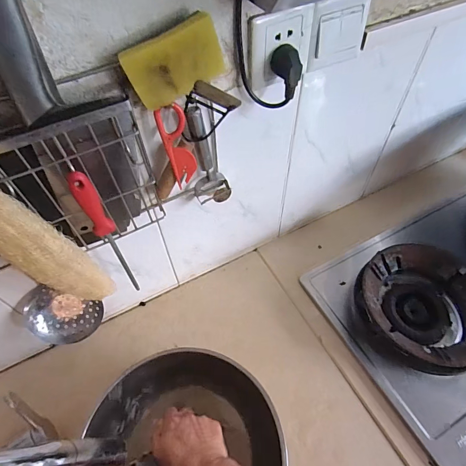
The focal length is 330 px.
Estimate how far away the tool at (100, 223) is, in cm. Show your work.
Edges: (71, 170), (139, 290)
Actual size parallel to the image plane: about 17.9 cm
Size in the image = sqrt((139 - 71)^2 + (290 - 170)^2) = 138 px
Distance from the camera = focal length * actual size / size in the image = 330 * 17.9 / 138 = 42.8 cm
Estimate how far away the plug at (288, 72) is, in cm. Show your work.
Edges: (273, 51), (293, 97)
Actual size parallel to the image plane: about 6.2 cm
Size in the image = sqrt((293 - 273)^2 + (97 - 51)^2) = 50 px
Distance from the camera = focal length * actual size / size in the image = 330 * 6.2 / 50 = 40.9 cm
